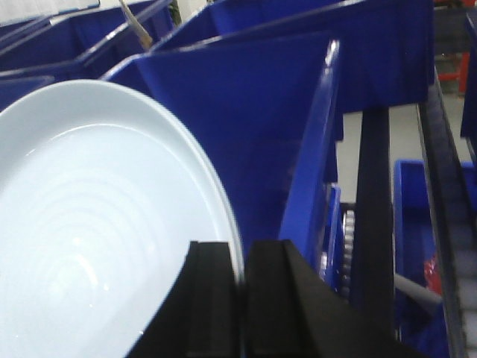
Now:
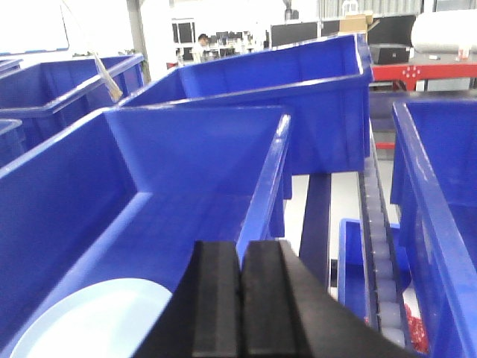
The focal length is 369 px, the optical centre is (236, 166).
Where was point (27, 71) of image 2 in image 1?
[57, 27]
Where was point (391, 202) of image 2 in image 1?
[462, 135]
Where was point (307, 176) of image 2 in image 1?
[359, 113]
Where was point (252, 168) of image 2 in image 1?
[297, 108]
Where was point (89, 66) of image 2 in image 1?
[117, 14]
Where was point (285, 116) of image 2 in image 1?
[333, 41]
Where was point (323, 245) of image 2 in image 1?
[383, 188]
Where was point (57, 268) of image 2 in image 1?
hidden
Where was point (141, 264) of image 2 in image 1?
hidden
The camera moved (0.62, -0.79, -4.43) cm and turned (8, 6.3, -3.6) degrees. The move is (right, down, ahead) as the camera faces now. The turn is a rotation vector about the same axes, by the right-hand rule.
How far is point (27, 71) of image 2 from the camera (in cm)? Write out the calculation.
In image 1: (57, 27)
Lens distortion: small
Corrected for the turn = (57, 27) rotated by (-8, -6.3, 3.6) degrees = (21, 65)
Disparity in x = 21 - 27 = -6 px, too small to triangulate
Depth by eye ≈ 109.8 cm
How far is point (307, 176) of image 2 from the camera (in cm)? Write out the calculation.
In image 1: (359, 113)
Lens distortion: small
Corrected for the turn = (359, 113) rotated by (-8, -6.3, 3.6) degrees = (316, 172)
Disparity in x = 316 - 307 = 9 px, too small to triangulate
Depth by eye ≈ 68.4 cm
